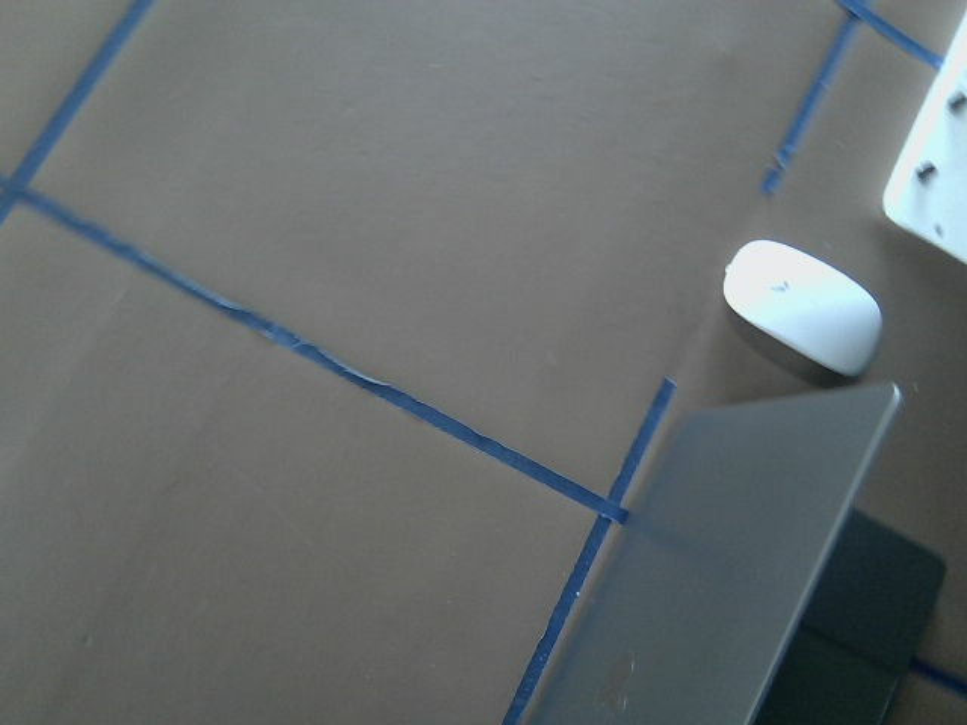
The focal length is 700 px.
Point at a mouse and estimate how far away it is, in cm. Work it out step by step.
Location: (797, 298)
Edges: (733, 260), (875, 345)
Span in pixels = √((875 - 733)² + (345 - 260)²) = 165 px
Real span ≈ 11.2 cm
Depth = focal length × real span / span in pixels = 700 × 11.2 / 165 = 47.5 cm
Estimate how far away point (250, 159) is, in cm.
42.0
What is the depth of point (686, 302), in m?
0.460
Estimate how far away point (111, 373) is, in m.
0.398
